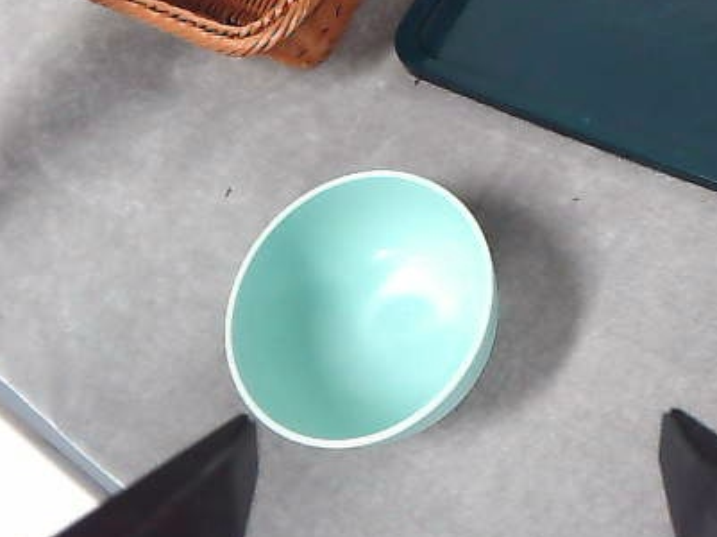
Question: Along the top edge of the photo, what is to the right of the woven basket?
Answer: A dark tray

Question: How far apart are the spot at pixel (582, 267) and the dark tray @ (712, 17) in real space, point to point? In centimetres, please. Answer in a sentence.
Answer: It comes to 13.8 cm.

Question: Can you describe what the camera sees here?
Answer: An empty mint-green bowl with a pale rim sits in the middle of a grey surface. Part of an orange-brown woven basket shows at the top left, and part of a dark blue-green tray shows at the top right. Dark gripper fingers poke in at the lower left and right edges.

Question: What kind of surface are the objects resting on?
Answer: They are on a flat, mottled grey surface.

